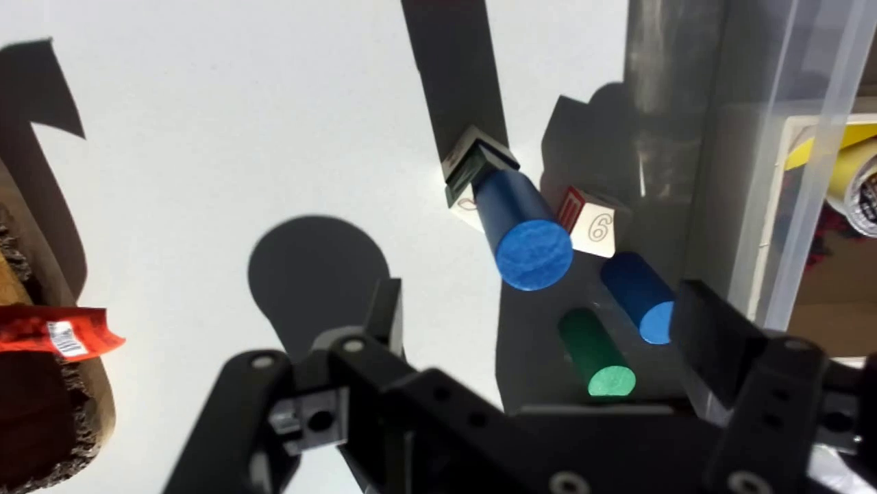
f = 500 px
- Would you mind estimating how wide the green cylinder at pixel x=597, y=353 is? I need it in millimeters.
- 30 mm
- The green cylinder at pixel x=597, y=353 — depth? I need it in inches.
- 12.0 in
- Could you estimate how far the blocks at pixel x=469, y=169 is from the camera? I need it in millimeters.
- 248 mm
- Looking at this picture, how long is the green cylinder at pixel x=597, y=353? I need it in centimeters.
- 6.5 cm
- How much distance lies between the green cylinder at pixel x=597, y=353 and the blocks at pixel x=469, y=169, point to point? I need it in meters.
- 0.142 m
